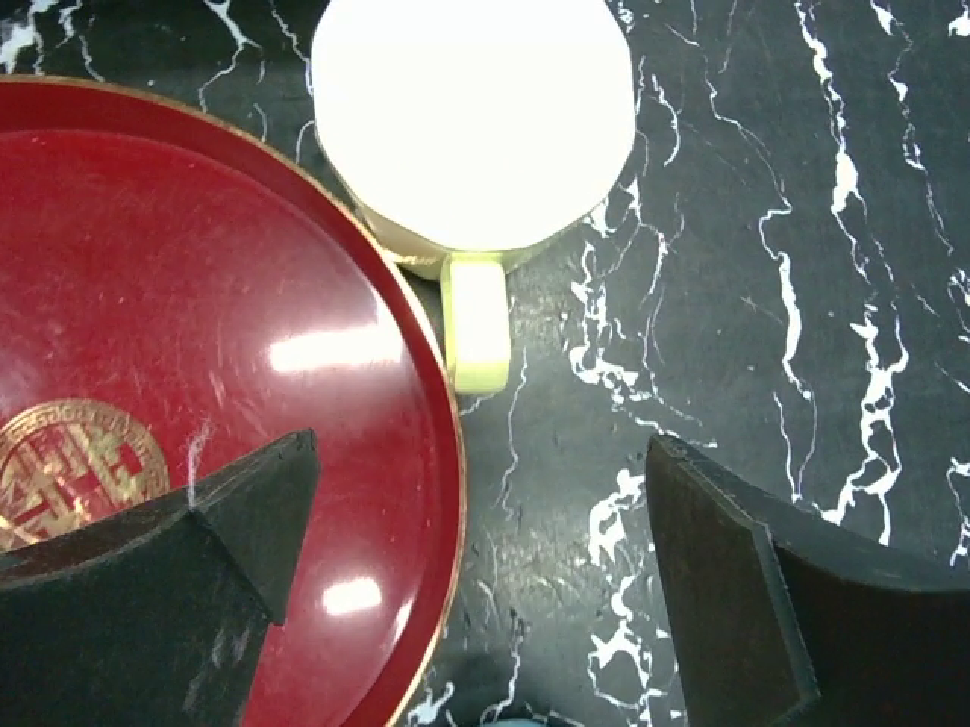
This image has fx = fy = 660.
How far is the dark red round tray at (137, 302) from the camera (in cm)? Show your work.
True span ≈ 17.2 cm
Edge pixels: (32, 530), (312, 182)
Span in pixels = √((312 - 32)² + (530 - 182)²) = 447 px
Depth = focal length × true span / span in pixels = 660 × 17.2 / 447 = 25.4 cm
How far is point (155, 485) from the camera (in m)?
0.257
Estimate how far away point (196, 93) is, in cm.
26.4
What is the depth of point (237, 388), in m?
0.262
